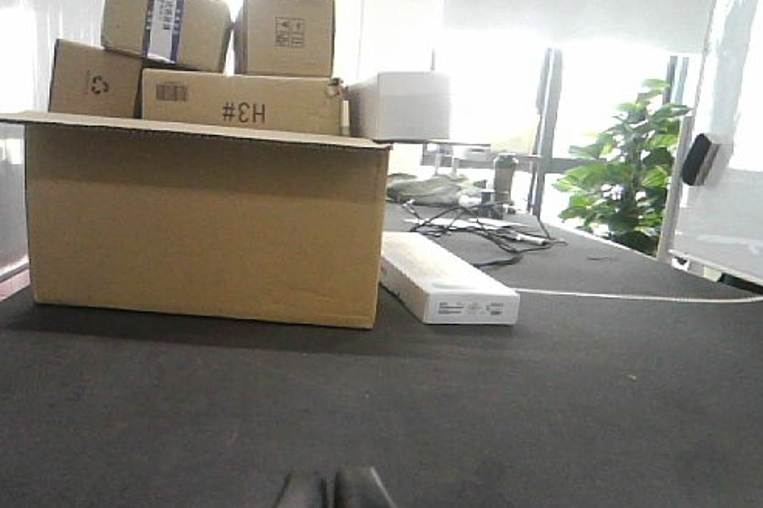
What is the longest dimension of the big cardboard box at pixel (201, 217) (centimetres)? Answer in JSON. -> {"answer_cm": 44.3}
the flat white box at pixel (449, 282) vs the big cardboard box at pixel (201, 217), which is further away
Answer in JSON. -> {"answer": "flat white box"}
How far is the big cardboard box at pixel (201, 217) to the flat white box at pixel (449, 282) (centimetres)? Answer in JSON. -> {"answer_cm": 37.8}
